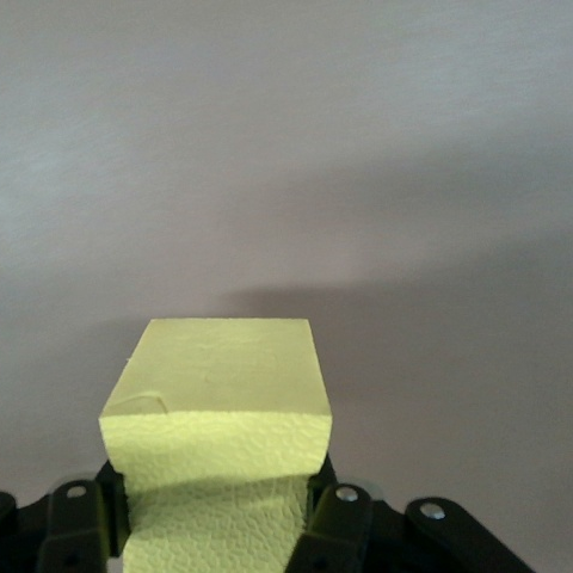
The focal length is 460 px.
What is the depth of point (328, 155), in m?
0.223
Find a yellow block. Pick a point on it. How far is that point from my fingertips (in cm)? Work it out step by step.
Where the fingertips would meet: at (224, 466), depth ≈ 16.4 cm
Yellow block: at (216, 417), depth ≈ 11.8 cm
Ahead = object depth - fingertip depth = 11.8 - 16.4 = -4.6 cm
Right of the fingertips ≈ 0.1 cm
Down from the fingertips ≈ -3.0 cm
Total distance = sqrt(ahead^2 + right^2 + down^2) = sqrt((-4.6)^2 + 0.1^2 + (-3.0)^2) = 5.5 cm
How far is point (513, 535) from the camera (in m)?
0.278
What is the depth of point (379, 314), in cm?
24.3
